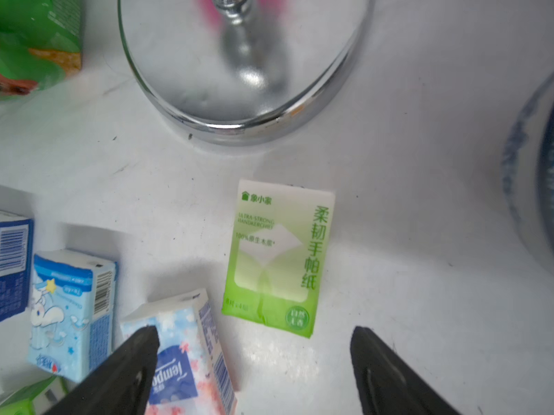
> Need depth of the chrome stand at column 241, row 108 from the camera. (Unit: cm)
approx. 13.2 cm
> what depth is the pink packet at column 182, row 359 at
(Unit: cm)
approx. 13.3 cm
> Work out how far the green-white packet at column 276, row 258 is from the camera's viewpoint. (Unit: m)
approx. 0.124 m
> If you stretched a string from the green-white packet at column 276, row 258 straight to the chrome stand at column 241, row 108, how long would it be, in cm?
approx. 8.1 cm
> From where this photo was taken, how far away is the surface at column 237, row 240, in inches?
approx. 5.0 in
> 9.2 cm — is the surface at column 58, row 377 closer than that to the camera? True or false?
false
